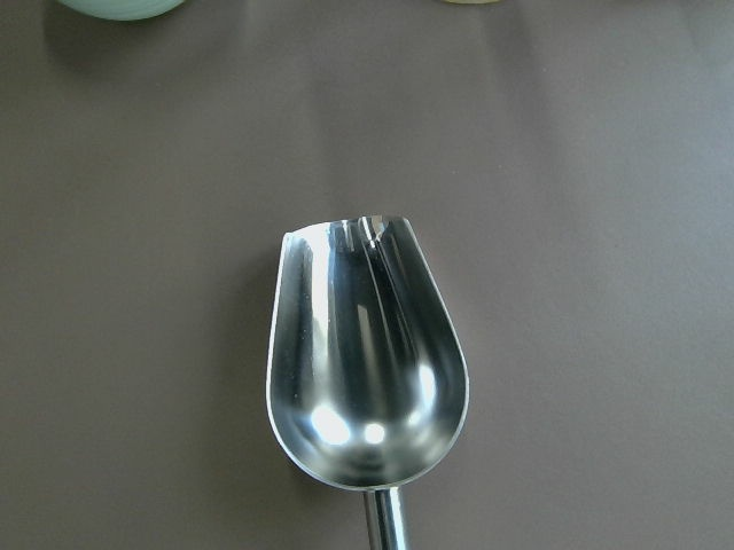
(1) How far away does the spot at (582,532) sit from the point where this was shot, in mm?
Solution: 270 millimeters
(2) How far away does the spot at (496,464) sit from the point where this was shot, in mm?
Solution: 279 millimeters
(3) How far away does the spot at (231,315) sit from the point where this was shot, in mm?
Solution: 303 millimeters
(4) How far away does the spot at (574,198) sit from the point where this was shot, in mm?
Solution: 307 millimeters
